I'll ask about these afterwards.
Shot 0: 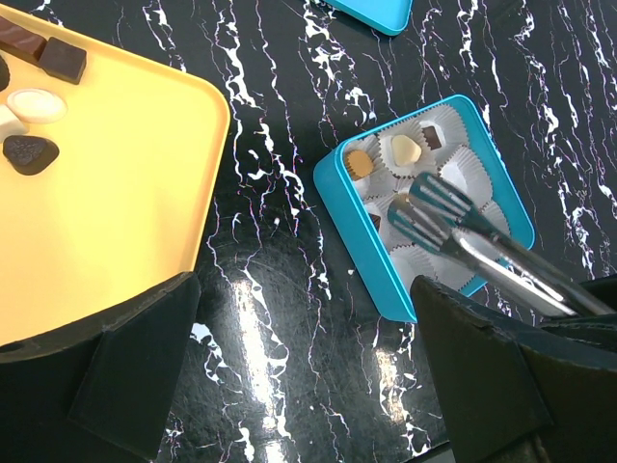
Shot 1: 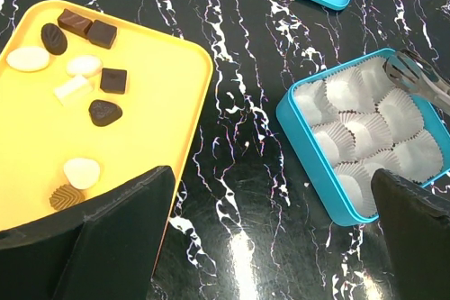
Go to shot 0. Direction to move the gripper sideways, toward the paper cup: right.
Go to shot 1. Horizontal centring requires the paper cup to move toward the left.
